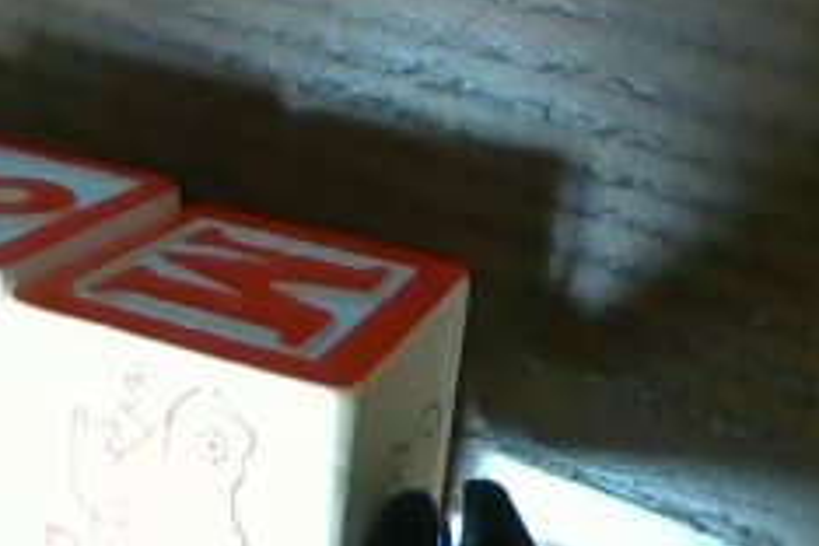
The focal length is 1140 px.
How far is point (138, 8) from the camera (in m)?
0.11
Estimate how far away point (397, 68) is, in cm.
10.3
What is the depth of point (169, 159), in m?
0.11
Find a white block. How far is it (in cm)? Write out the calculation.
Location: (239, 351)
Endpoints: (10, 426), (385, 496)
Span in pixels = √((385 − 10)² + (496 − 426)²) = 381 px
True span ≈ 2.9 cm
Depth = focal length × true span / span in pixels = 1140 × 2.9 / 381 = 8.7 cm
